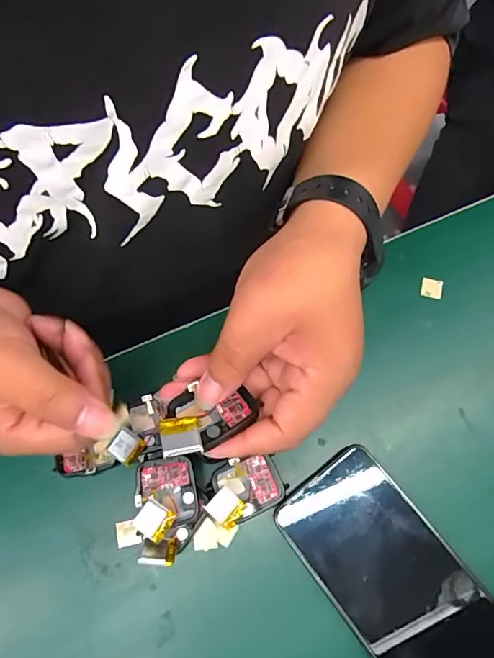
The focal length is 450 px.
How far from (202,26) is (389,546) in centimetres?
30.3

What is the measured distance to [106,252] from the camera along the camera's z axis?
0.986 ft

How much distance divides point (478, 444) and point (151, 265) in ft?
0.863

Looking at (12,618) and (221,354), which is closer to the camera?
(221,354)

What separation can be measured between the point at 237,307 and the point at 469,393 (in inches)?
7.97

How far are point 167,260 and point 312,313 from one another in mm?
139

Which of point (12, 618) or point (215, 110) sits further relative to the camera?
point (12, 618)

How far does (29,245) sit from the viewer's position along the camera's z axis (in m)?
0.275

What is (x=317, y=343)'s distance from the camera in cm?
21.9

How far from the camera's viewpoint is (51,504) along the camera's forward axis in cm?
30.3

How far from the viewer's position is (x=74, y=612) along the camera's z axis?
0.932ft

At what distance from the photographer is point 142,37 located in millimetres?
192

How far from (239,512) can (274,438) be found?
91 millimetres

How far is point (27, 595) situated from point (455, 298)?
0.365 metres

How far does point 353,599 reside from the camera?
0.273 meters

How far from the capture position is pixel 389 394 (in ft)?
1.063

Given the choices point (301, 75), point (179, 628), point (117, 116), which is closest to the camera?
point (117, 116)

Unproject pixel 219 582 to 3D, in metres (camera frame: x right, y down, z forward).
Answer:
(-0.017, 0.163, 0.288)

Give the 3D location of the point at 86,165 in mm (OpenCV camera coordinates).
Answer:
(-86, -87, 239)

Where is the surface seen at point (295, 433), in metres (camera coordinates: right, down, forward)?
(0.024, 0.052, 0.222)

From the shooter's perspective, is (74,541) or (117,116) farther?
(74,541)

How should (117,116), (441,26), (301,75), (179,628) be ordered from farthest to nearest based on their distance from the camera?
(441,26)
(179,628)
(301,75)
(117,116)

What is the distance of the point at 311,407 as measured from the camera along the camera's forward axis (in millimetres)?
219
